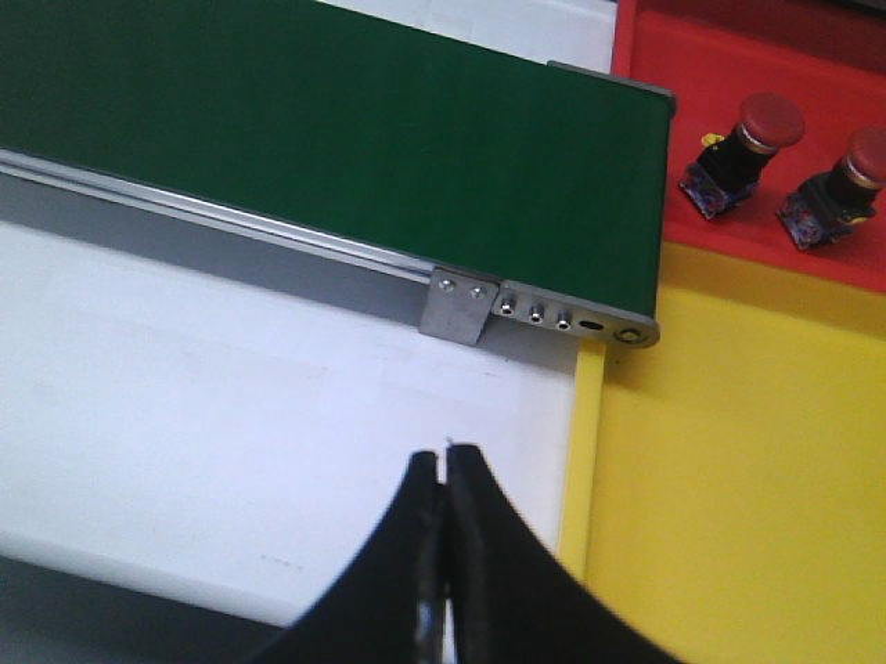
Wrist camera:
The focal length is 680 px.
How much distance separates the camera from the yellow tray located at column 724, row 522, in centimeters? Tell me briefly.
=> 35 cm, roughly.
Judging by the image, how wide do you think the red button located at column 770, row 116 is, in centimeters? Tell me briefly.
=> It measures about 3 cm.
How far is the red button located at column 770, row 116 from me, looking through this camera, in centimeters? Tell me briefly.
=> Somewhere near 39 cm.
